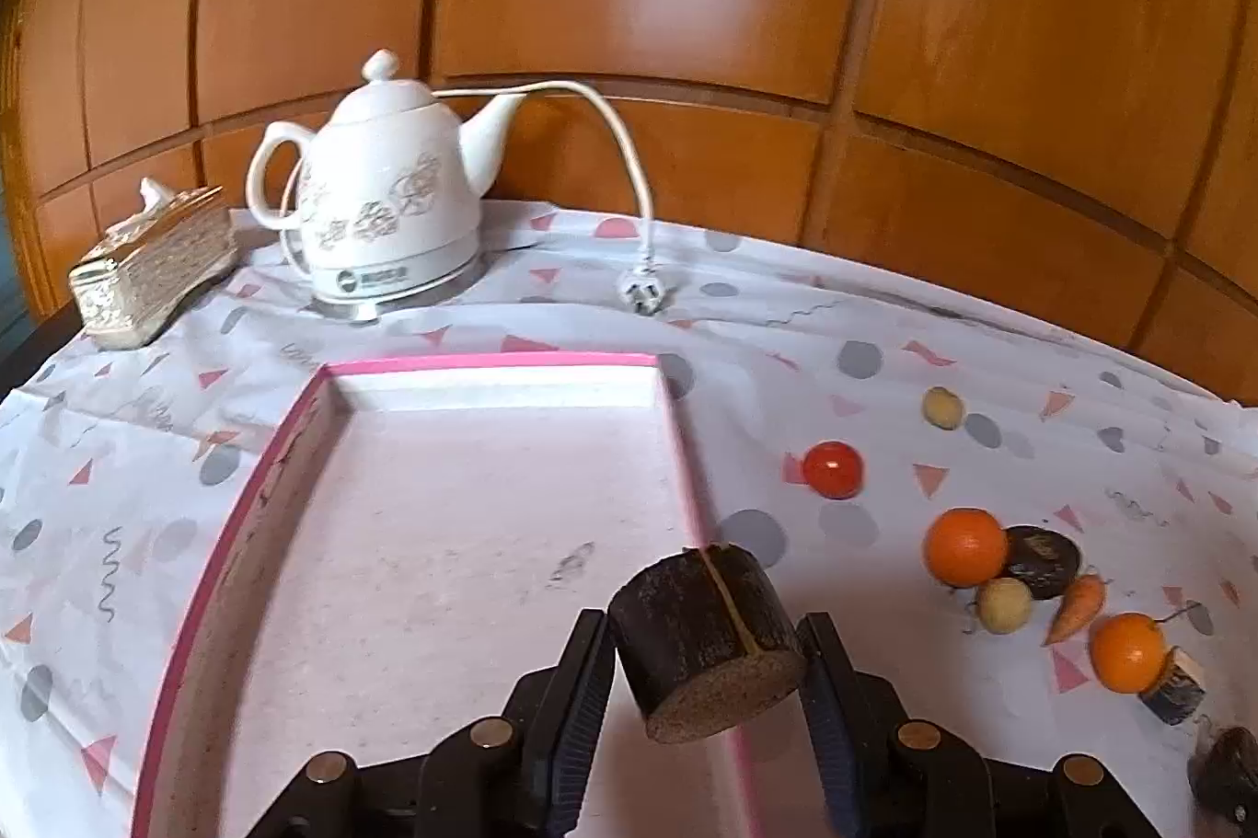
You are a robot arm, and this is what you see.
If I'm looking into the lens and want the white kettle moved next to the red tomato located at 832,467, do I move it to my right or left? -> Left.
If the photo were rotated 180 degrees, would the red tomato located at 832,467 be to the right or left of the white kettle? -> Left.
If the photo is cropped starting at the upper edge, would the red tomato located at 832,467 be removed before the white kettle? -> No.
